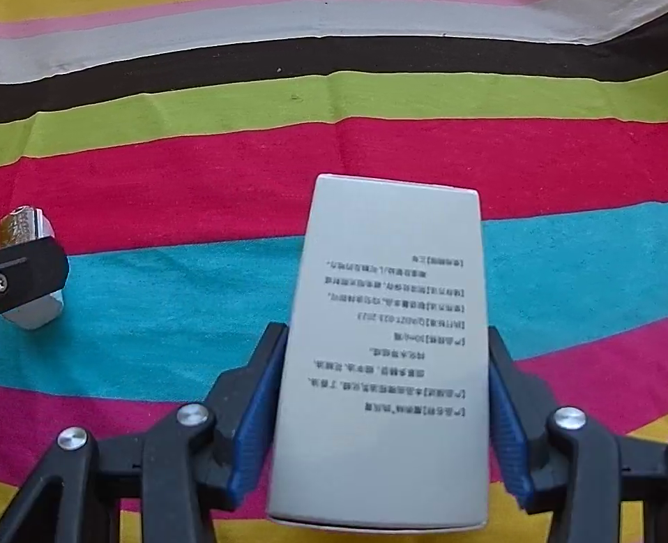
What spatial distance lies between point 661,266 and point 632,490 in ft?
0.498

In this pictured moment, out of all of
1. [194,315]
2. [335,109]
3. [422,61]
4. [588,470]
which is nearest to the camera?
[588,470]

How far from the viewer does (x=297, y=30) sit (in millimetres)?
253

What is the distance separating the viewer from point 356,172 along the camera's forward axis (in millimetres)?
192

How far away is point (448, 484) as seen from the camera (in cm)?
8.6

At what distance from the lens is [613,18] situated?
240mm

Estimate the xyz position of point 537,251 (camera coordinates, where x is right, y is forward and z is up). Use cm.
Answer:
(8.8, 17.1, 0.7)

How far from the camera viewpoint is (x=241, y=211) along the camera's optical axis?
18.3cm

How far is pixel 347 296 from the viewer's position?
10.8 centimetres

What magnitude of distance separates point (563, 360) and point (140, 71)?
28.3cm

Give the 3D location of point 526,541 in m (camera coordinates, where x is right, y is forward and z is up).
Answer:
(0.062, 0.116, -0.096)

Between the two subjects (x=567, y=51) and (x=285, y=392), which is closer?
(x=285, y=392)

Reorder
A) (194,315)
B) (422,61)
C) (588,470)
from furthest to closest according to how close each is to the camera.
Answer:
1. (422,61)
2. (194,315)
3. (588,470)

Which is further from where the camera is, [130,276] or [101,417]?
[130,276]

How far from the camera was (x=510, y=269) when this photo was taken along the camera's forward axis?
0.167 metres

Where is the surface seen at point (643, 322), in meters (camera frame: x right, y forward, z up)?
(0.134, 0.153, -0.026)

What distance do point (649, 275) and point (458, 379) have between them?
0.137 meters

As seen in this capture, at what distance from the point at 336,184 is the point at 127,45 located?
0.239m

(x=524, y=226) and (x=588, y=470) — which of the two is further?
(x=524, y=226)

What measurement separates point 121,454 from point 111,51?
0.927 feet

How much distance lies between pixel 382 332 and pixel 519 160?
14.1 centimetres

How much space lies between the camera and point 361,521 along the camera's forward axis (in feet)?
0.271

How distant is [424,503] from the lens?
0.084m
